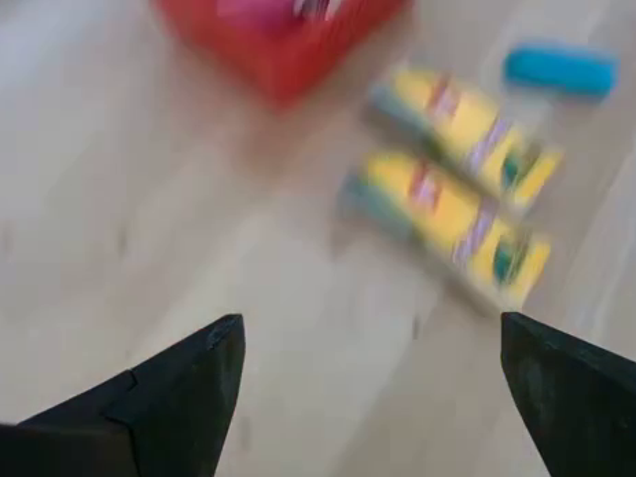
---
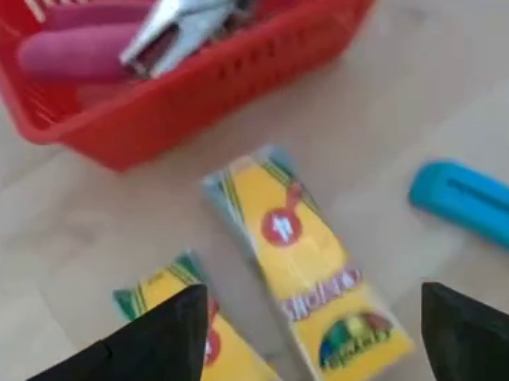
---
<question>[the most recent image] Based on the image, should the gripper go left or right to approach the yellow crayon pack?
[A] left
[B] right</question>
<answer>B</answer>
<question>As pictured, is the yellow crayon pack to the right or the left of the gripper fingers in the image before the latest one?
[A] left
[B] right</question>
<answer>B</answer>
